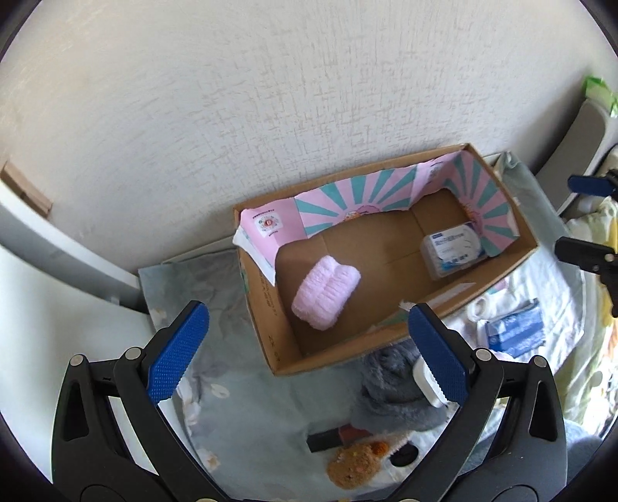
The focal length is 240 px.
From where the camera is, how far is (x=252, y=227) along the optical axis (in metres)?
0.256

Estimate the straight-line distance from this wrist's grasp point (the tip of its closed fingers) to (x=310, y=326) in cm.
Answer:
14.6

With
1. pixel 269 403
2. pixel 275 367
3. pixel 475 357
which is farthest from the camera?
pixel 269 403

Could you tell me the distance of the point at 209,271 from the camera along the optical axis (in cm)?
30.6

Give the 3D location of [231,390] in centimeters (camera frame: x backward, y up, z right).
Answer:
(-27.1, -18.4, -10.1)

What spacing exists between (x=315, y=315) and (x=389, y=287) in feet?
0.320

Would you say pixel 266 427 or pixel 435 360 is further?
pixel 266 427

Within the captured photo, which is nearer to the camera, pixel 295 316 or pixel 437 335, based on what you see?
pixel 437 335

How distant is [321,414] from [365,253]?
223 mm

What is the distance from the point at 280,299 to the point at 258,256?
0.193ft

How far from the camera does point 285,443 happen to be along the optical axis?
25.2cm

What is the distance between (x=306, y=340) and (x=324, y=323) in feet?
0.113

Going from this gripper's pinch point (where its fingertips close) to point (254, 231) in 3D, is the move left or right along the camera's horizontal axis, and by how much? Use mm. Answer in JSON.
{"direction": "left", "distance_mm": 58}

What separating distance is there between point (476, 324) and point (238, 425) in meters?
0.343

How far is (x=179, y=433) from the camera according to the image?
8.97 inches

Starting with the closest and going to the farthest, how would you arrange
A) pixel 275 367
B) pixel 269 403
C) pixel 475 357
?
1. pixel 475 357
2. pixel 275 367
3. pixel 269 403

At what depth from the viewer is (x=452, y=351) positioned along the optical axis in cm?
6.8

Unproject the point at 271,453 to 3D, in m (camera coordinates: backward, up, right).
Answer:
(-0.247, -0.284, -0.050)

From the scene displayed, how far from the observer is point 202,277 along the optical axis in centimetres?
30.2

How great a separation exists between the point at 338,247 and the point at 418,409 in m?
0.219

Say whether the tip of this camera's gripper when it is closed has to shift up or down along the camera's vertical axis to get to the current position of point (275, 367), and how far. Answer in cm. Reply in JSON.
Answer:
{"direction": "down", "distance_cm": 6.4}

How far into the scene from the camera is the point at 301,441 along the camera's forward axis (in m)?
0.252

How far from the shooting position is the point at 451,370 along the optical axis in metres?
0.066

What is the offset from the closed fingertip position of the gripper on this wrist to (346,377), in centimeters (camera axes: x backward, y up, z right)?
(-13.9, -12.1, 5.0)

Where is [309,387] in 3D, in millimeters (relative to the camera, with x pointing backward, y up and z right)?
(-271, -169, 3)

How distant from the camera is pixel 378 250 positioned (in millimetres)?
295

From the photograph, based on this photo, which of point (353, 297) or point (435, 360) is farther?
point (353, 297)
